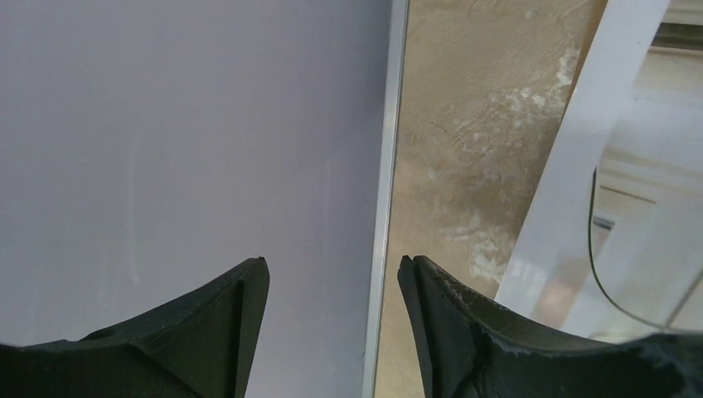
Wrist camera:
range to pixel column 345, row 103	8.1 inches
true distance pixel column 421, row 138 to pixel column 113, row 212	5.4 inches
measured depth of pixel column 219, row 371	3.8 inches
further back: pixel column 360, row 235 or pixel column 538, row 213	pixel column 360, row 235
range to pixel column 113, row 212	5.3 inches
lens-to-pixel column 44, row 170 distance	4.6 inches
